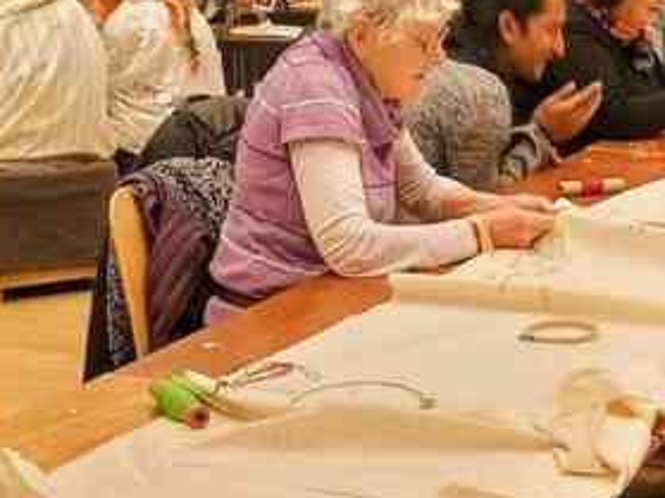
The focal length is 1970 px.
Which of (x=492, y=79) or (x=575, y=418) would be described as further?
(x=492, y=79)

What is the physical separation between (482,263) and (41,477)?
1.36 m

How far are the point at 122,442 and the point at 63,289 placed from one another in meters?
3.90

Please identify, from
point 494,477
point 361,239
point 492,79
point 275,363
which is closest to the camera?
point 494,477

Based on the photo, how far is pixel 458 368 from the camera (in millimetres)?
2854

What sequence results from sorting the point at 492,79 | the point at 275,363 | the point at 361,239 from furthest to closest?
1. the point at 492,79
2. the point at 361,239
3. the point at 275,363

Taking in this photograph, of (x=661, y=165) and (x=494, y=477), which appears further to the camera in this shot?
(x=661, y=165)

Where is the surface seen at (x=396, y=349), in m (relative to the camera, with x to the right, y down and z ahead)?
(0.10, 0.15, 2.96)

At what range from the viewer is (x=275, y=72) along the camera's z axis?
11.7 ft

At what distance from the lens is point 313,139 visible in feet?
11.4

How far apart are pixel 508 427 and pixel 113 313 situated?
3.79ft

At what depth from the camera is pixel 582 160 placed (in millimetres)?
4531

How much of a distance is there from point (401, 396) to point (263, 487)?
365mm

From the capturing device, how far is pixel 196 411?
263 cm

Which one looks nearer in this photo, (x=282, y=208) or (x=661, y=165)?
(x=282, y=208)

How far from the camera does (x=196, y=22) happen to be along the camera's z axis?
6.80 metres

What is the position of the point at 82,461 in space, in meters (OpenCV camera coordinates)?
(-0.32, 0.27, 2.51)

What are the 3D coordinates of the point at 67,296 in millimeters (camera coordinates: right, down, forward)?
(-853, 154, 6335)

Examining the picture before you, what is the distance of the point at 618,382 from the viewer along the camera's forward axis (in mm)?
2725

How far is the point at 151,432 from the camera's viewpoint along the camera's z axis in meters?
2.60

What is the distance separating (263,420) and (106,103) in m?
4.00

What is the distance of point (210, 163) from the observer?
3757mm

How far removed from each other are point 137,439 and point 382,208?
1.18m
